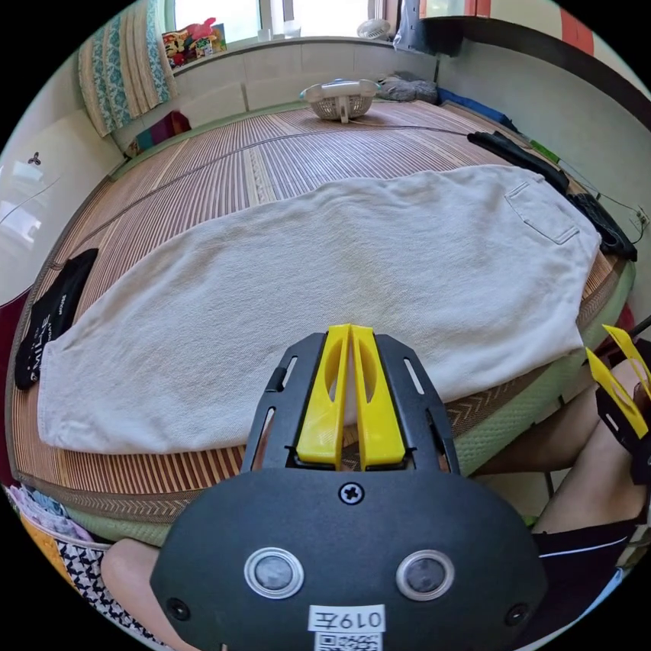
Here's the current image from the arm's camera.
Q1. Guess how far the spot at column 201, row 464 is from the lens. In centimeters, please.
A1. The depth is 18.1 centimeters.

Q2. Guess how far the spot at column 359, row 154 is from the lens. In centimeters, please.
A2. The depth is 43.1 centimeters.

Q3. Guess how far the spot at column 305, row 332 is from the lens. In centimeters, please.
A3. The depth is 22.0 centimeters.

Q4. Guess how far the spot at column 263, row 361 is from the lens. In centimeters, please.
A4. The depth is 20.9 centimeters.

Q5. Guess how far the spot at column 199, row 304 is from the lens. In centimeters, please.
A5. The depth is 23.5 centimeters.

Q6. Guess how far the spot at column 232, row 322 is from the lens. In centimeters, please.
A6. The depth is 22.5 centimeters.

